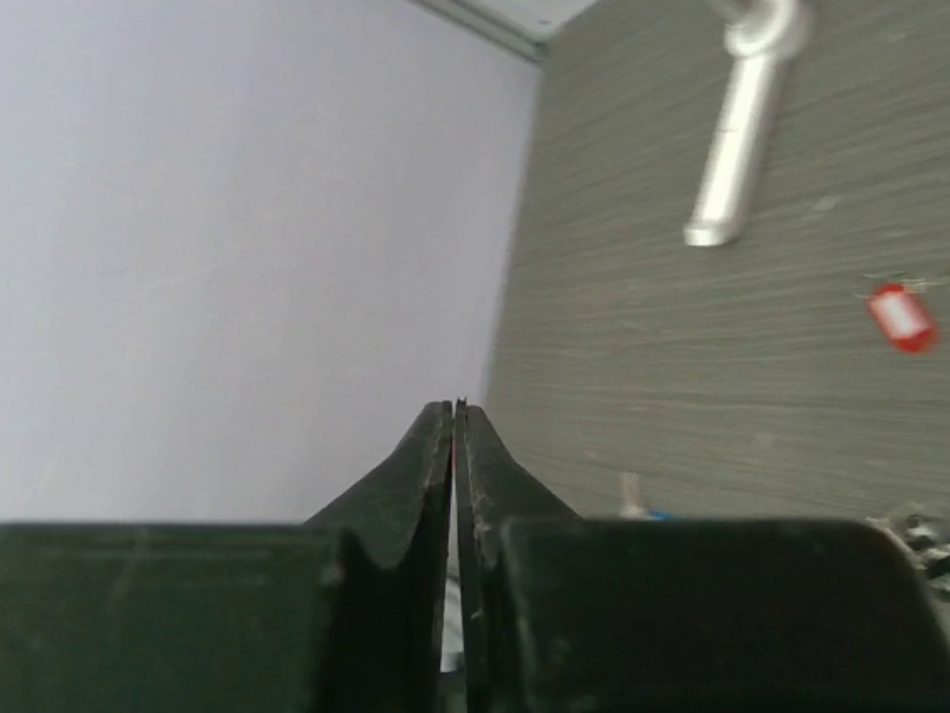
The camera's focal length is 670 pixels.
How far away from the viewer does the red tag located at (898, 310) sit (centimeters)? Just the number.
41.0
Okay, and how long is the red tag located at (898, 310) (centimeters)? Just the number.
4.7
